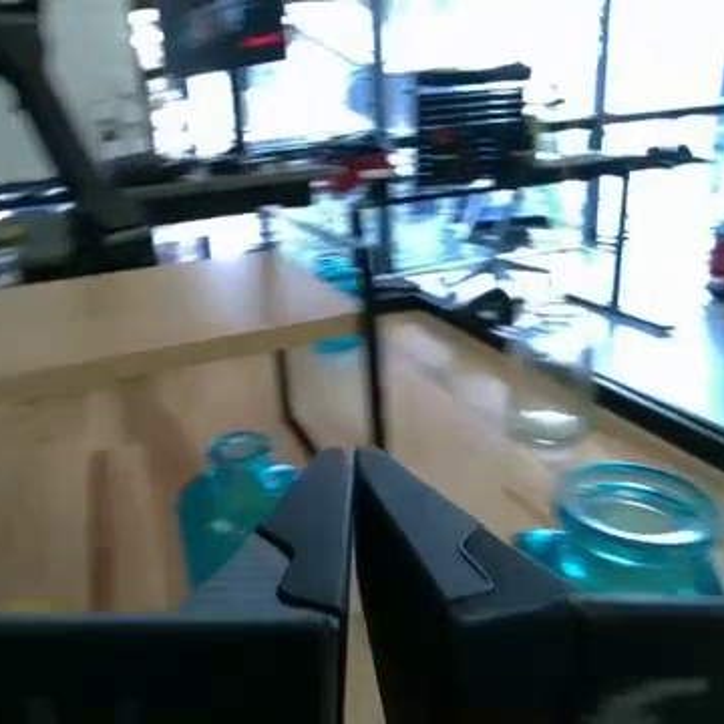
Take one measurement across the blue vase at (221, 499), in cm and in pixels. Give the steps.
Real size ~ 6.0 cm
Edges: (183, 545), (270, 442)
Size in pixels = sqrt((270 - 183)**2 + (545 - 442)**2) = 135 px
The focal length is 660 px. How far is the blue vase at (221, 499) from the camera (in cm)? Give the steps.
Distance = focal length * real size / size in pixels = 660 * 6.0 / 135 = 29.3 cm
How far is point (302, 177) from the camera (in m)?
1.189
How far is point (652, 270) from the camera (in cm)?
369.9
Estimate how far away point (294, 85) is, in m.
3.201
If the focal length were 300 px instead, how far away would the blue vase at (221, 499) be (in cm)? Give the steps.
Distance = focal length * real size / size in pixels = 300 * 6.0 / 135 = 13.3 cm
